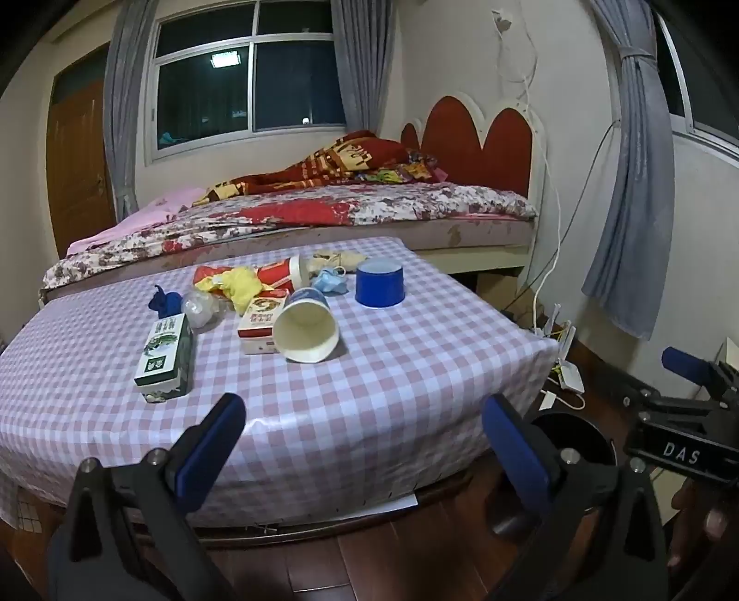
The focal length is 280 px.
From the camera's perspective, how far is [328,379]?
0.897 feet

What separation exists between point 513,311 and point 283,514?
113.9 cm

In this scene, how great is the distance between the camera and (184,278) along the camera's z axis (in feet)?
1.805

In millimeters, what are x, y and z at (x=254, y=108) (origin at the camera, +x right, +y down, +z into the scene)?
(-819, -1583, 1633)

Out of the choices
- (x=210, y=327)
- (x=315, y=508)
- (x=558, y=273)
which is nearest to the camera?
(x=315, y=508)

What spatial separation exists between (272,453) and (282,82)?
242.2 cm

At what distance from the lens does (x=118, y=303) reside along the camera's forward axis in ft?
1.491

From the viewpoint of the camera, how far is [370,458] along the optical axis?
26.8 cm

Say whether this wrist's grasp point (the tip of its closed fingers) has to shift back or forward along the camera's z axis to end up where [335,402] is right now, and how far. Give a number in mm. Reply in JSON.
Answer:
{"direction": "forward", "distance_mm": 115}

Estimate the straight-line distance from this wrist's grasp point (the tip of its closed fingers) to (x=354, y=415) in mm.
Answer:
123

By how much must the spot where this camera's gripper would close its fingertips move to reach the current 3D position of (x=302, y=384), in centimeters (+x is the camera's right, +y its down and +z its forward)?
(-5.7, 3.2, 13.5)

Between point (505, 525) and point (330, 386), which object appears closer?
point (330, 386)

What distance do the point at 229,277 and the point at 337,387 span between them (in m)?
0.243

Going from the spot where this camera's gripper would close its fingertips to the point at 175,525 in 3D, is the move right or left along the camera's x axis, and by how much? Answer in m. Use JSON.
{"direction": "left", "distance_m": 0.045}

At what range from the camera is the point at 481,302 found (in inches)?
15.90

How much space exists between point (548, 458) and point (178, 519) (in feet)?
0.337

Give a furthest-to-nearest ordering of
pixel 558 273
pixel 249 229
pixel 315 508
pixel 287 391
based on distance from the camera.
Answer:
pixel 558 273, pixel 249 229, pixel 315 508, pixel 287 391

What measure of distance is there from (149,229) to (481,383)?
2.985 feet

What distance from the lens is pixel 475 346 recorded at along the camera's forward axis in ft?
1.026

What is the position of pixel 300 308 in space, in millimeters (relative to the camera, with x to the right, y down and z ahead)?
(-61, -8, 280)

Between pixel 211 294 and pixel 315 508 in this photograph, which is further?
pixel 211 294

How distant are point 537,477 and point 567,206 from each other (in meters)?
1.175

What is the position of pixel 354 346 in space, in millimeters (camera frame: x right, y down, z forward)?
(-8, 35, 325)

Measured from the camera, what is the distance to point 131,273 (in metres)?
0.616

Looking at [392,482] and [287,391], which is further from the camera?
[392,482]

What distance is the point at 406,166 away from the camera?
1.443m

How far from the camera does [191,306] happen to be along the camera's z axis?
13.37 inches
